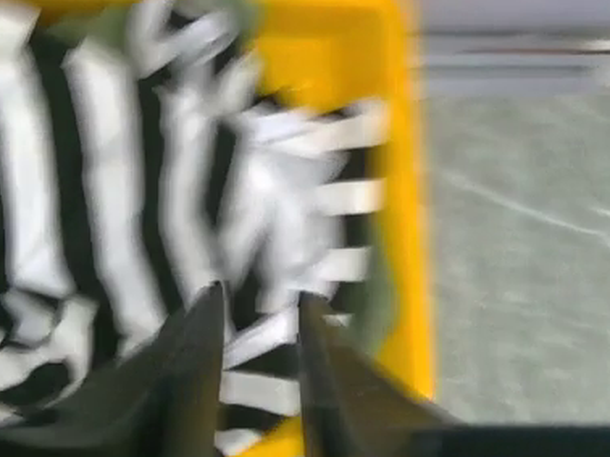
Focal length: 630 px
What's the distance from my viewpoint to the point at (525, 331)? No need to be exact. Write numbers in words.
fifty centimetres
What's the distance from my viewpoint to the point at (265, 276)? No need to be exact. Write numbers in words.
thirty-two centimetres
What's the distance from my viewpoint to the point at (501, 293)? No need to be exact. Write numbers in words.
forty-nine centimetres
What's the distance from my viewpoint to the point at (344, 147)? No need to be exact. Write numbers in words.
thirty-six centimetres
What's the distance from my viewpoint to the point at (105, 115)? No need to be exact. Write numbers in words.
twenty-seven centimetres
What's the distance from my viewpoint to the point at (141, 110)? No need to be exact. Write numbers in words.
twenty-eight centimetres
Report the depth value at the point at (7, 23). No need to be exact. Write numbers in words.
twenty-six centimetres
